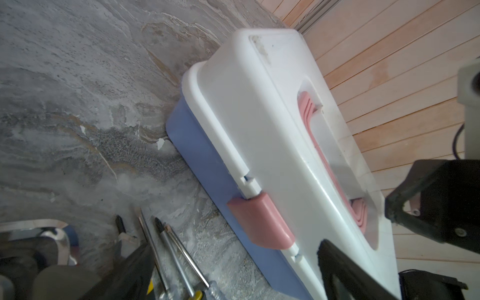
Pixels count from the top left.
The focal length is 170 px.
Q: How far does the pink latch at (x=255, y=213) sit to either side of the jaws?
A: Right 1.8 centimetres.
Q: How far must the jaws travel forward to reach the level of the pink latch at (x=255, y=213)?
A: 4.4 centimetres.
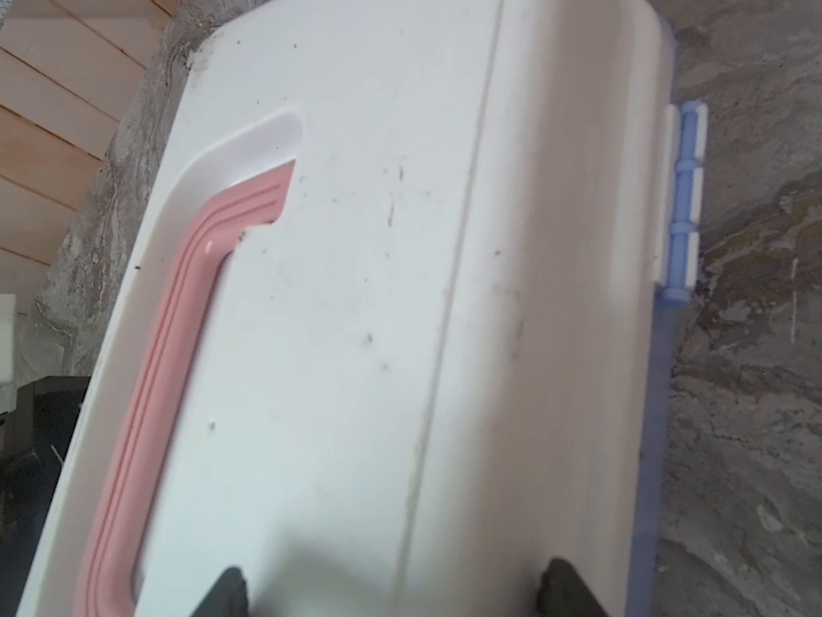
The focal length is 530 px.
Q: How far does the pink C-shaped handle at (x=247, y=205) sit to either side of the jaws?
A: Left 3.6 centimetres.
Q: How far must the jaws travel forward to reach the level of the pink C-shaped handle?
A: 8.1 centimetres.
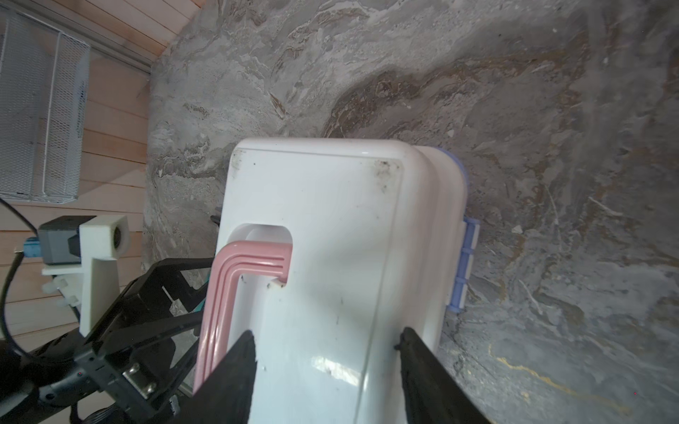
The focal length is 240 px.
Q: How far does the pink C-shaped plastic handle sit to either side of the jaws?
A: Left 3.2 centimetres.
Q: How far must the jaws travel forward to reach the level of the pink C-shaped plastic handle?
A: 4.6 centimetres.
